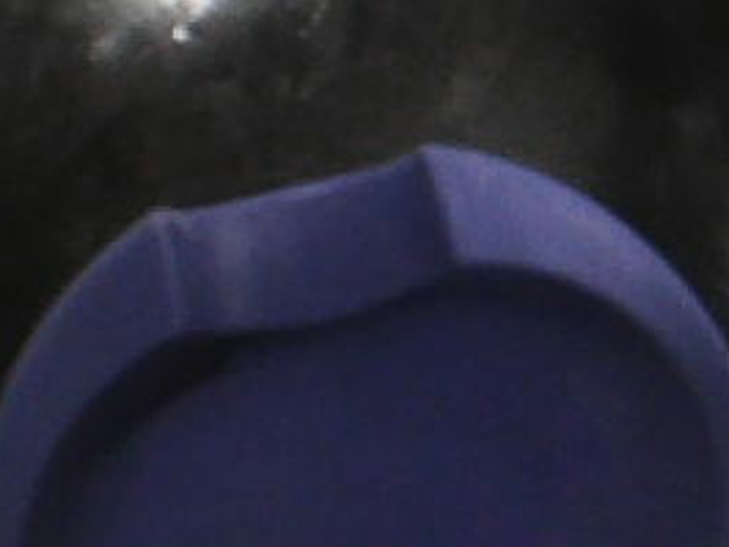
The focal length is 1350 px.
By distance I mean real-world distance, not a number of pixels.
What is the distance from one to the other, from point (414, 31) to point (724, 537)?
0.08 metres

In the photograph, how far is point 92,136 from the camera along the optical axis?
0.16 m

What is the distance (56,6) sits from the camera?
0.500 feet

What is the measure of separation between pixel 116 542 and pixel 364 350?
21 millimetres

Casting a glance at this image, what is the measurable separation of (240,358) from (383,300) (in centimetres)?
1.1

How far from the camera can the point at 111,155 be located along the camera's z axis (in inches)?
6.19

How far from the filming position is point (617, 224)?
0.315 ft

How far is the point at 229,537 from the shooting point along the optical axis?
95 mm

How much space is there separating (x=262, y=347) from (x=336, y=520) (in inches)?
0.50

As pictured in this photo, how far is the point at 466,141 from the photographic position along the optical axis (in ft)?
0.53

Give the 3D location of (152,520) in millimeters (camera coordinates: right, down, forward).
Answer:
(-14, 16, 95)

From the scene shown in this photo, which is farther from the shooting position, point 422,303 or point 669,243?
point 669,243

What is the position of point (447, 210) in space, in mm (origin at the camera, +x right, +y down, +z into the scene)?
(6, -4, 92)

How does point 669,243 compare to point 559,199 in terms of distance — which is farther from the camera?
point 669,243

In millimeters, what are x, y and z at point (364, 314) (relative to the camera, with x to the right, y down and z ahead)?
(0, 3, 100)

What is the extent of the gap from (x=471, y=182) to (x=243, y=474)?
0.03 m

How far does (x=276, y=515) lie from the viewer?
9.5cm

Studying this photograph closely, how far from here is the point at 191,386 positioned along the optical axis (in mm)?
93

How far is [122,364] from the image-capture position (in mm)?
91
